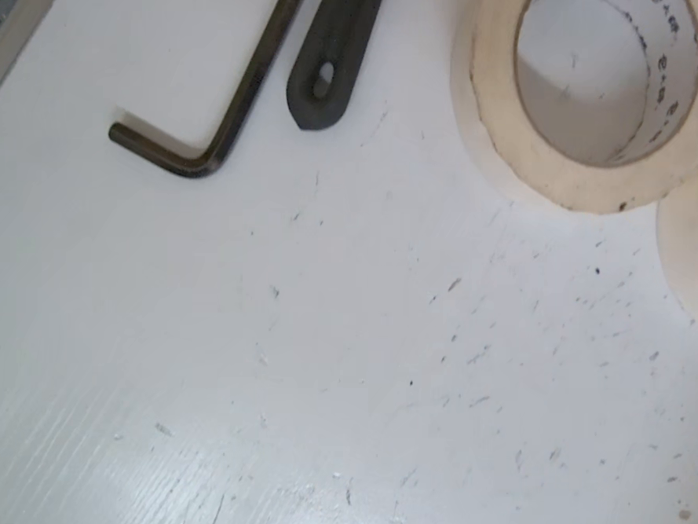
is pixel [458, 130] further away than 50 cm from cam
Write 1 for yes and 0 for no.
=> 0
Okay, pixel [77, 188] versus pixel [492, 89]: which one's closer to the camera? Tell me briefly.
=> Pixel [492, 89] is closer to the camera.
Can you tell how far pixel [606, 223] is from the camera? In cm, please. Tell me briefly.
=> Approximately 24.0 cm.
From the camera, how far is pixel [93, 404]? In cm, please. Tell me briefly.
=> About 24.8 cm from the camera.
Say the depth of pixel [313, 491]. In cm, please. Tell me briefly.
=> 24.9 cm, roughly.
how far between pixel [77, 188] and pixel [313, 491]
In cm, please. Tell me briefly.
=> approx 16.3 cm
